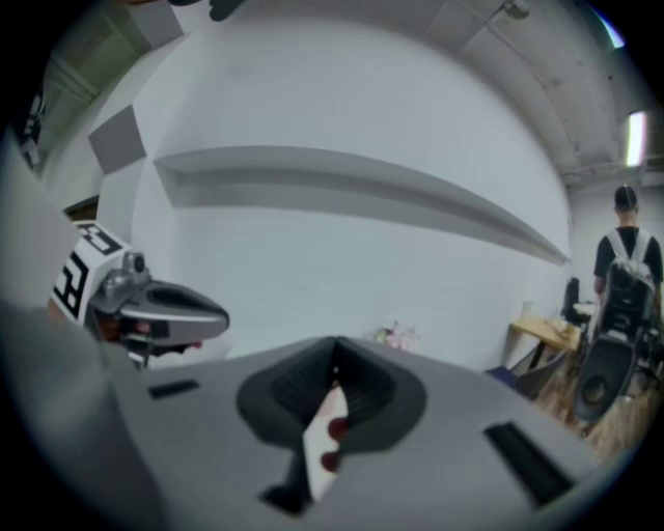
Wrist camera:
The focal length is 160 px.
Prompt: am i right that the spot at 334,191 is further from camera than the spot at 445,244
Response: No.

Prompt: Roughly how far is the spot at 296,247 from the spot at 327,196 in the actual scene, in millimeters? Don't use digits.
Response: Two hundred thirty-six millimetres.

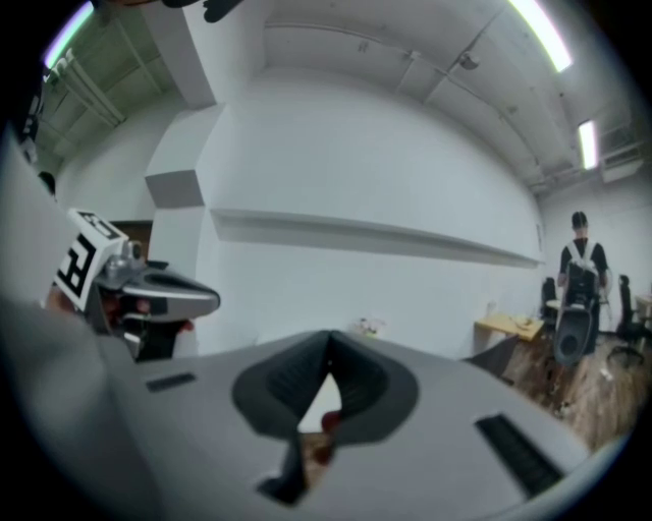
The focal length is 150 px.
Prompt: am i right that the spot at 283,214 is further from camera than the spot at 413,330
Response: No.

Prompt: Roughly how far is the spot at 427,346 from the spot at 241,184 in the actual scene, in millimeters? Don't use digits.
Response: One thousand eight hundred twenty-seven millimetres.

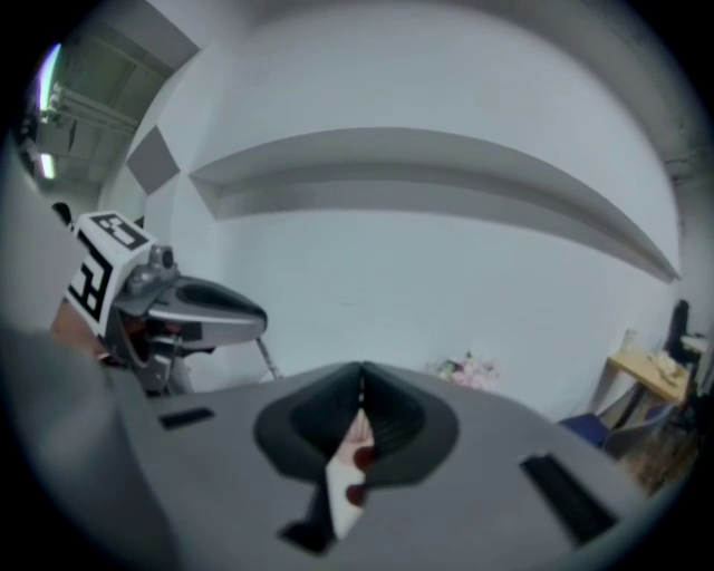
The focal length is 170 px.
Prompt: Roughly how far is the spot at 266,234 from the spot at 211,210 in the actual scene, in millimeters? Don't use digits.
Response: Three hundred twenty-seven millimetres.

